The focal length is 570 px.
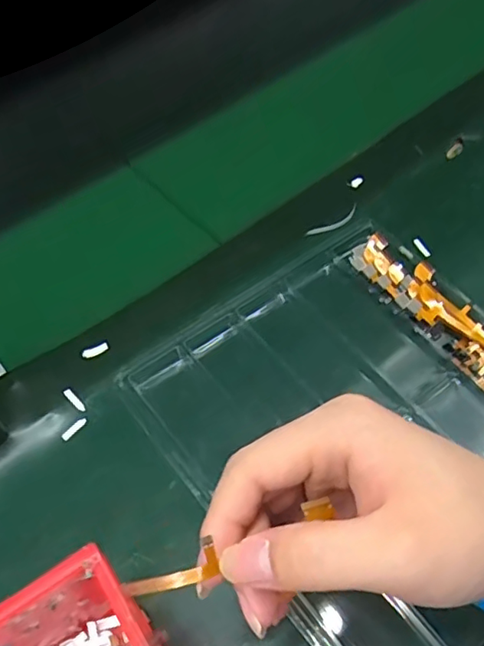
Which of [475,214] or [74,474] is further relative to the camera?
[475,214]

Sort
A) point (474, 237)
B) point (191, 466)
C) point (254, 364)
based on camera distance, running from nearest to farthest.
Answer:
point (191, 466), point (254, 364), point (474, 237)

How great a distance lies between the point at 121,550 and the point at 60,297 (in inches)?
8.92

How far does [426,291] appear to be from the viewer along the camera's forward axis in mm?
387

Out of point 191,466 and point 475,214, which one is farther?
point 475,214

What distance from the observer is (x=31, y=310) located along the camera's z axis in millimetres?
467

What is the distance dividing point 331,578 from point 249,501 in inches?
1.57

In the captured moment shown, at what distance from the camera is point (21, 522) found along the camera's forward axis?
333 millimetres

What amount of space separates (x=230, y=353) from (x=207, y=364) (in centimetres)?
1.7

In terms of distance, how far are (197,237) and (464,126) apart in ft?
0.809

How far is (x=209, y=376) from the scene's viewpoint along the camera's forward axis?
1.224 ft

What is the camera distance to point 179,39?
1073 millimetres

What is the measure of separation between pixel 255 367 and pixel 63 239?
22.0cm

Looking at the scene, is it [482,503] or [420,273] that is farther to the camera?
[420,273]

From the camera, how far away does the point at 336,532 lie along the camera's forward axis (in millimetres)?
159

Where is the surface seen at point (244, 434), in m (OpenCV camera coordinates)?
(0.002, 0.070, 0.346)

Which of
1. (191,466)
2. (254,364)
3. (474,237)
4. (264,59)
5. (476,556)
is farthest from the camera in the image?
(264,59)

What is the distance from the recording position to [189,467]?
336 millimetres

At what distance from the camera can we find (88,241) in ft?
1.636

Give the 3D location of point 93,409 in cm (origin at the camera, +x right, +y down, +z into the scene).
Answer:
(-9.4, 5.8, 37.2)

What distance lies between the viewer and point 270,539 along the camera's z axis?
0.558 feet

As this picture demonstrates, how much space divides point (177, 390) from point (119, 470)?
0.062 meters

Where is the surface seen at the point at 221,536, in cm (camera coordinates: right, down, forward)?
(-0.7, 7.0, 17.8)
